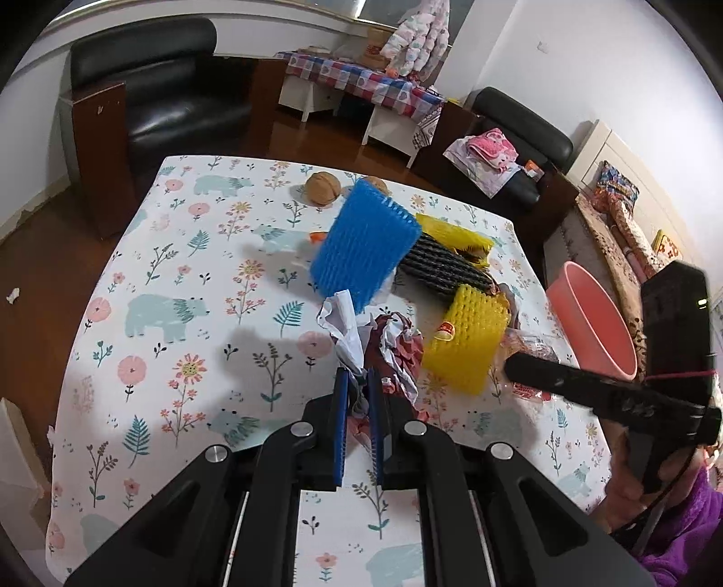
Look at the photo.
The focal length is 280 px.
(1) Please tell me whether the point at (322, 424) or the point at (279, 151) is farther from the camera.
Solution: point at (279, 151)
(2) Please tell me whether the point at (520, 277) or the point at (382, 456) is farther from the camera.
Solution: point at (520, 277)
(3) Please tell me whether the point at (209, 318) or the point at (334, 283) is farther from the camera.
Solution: point at (334, 283)
